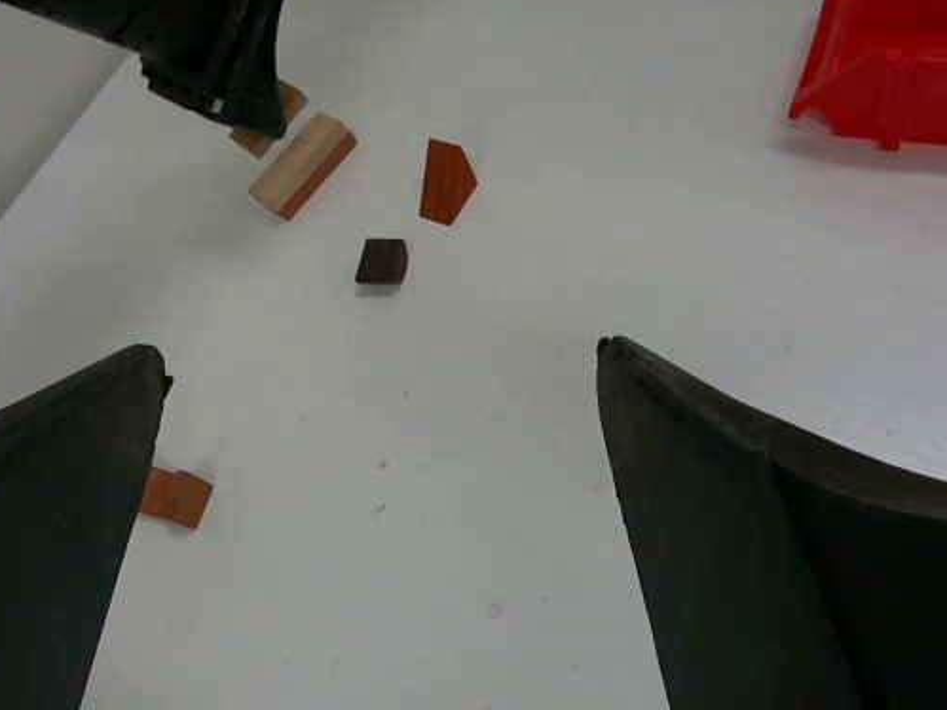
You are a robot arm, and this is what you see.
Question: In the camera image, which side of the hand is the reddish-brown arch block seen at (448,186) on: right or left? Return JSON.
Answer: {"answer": "right"}

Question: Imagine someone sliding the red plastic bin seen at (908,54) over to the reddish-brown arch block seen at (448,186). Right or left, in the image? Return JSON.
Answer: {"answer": "left"}

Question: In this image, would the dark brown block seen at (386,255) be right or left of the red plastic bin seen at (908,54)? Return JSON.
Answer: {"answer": "left"}

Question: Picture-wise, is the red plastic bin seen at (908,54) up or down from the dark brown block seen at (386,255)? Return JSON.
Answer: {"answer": "up"}

